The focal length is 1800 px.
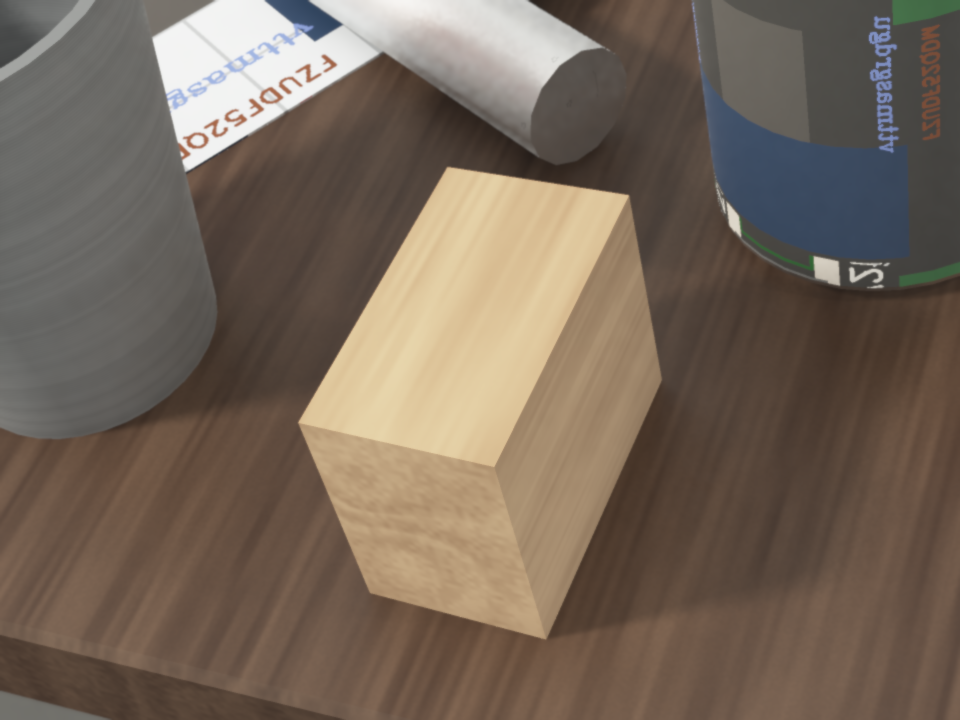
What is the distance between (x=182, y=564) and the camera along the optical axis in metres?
0.336

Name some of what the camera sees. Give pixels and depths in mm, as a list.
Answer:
- block [489,398]: 283 mm

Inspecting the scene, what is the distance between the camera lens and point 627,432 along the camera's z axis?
0.330 m

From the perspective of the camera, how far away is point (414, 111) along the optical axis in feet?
1.342

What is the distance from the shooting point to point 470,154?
39.6 centimetres

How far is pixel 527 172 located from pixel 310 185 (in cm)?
4.9

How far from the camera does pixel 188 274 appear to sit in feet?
1.166

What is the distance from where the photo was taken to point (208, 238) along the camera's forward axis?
0.394 m

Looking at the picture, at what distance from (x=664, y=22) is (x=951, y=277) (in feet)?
0.348

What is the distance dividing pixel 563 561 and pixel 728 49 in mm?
94

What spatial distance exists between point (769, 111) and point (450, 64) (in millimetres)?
91

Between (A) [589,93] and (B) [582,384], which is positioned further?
(A) [589,93]

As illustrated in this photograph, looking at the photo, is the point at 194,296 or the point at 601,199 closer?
the point at 601,199

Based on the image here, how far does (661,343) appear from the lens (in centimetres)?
34.9

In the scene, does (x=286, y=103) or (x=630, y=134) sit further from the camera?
(x=286, y=103)

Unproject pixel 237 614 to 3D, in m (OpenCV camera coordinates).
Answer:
(-0.044, 0.046, 0.326)

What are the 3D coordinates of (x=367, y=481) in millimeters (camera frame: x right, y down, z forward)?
(-18, 20, 293)

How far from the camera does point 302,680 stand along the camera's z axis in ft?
1.030
